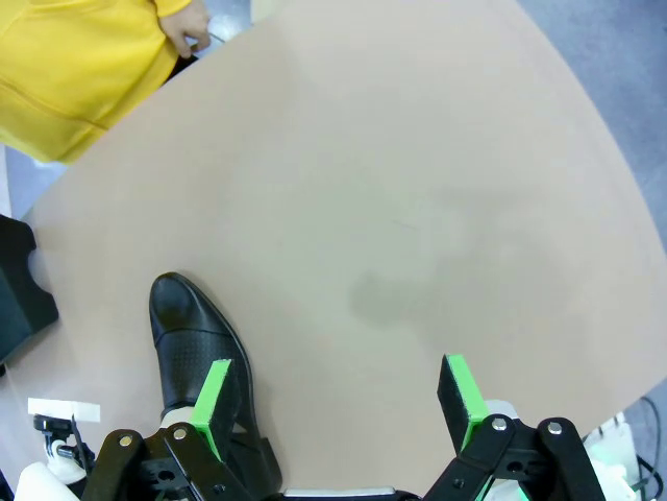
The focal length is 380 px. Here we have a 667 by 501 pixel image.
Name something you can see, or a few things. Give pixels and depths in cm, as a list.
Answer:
- black stand (16, 287): 38.2 cm

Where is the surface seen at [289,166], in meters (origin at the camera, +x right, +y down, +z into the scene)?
(-0.045, -0.093, 0.380)

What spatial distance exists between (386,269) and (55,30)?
52.9 cm

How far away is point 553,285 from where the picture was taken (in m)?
0.33

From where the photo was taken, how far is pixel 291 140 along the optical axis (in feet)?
1.25

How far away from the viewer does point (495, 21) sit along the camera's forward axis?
341mm

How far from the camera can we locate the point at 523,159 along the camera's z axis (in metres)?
0.34

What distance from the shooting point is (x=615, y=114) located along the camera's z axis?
3.562 ft

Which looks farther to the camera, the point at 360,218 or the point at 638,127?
the point at 638,127

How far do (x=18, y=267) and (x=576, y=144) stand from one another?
2.336ft

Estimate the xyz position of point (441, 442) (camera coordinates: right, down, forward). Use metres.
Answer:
(0.111, 0.188, 0.344)

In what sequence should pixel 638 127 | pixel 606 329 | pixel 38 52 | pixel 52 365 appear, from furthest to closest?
pixel 638 127 > pixel 52 365 > pixel 38 52 > pixel 606 329

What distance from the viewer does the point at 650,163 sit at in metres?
1.05

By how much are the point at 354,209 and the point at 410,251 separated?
0.07 meters

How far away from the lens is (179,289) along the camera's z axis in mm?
371

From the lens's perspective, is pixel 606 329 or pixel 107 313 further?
pixel 107 313

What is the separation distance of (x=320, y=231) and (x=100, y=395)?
374 mm

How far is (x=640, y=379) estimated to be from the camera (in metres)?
0.30
